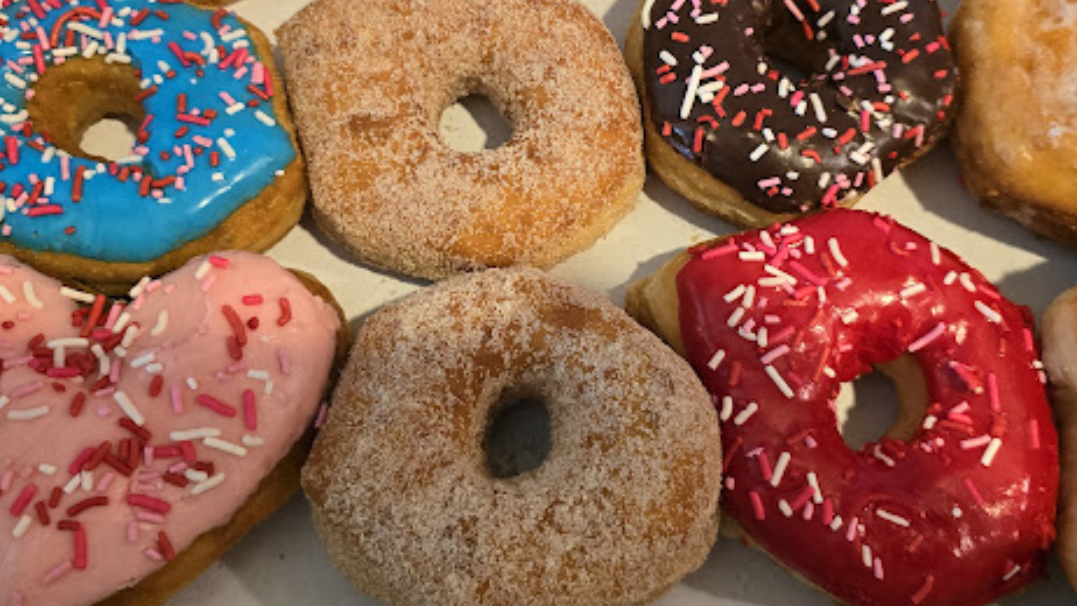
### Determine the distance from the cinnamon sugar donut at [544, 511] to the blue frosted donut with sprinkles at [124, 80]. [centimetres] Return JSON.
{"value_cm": 15.3}

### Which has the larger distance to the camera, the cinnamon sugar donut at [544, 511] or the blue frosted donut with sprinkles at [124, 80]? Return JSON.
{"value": "blue frosted donut with sprinkles"}

